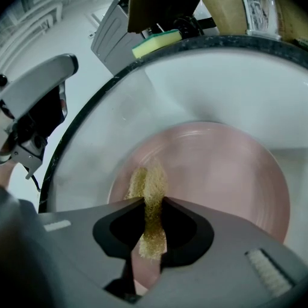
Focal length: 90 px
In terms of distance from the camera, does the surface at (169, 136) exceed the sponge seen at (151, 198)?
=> Yes.
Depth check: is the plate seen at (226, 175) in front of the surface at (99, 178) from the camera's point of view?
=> Yes.
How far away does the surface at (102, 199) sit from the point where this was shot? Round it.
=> About 15 centimeters.
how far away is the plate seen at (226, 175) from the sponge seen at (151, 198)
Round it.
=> About 12 centimeters.
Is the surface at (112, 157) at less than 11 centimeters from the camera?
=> No.
